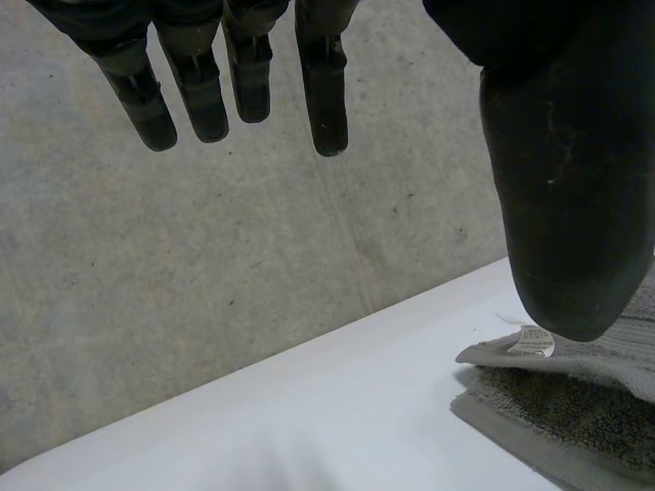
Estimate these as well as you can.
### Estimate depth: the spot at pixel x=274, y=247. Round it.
It's about 63 cm away.

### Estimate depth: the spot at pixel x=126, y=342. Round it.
It's about 56 cm away.

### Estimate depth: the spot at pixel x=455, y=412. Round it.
It's about 34 cm away.

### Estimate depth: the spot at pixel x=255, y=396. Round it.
It's about 48 cm away.

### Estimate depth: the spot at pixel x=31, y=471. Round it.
It's about 48 cm away.

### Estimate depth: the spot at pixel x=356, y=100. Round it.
It's about 68 cm away.

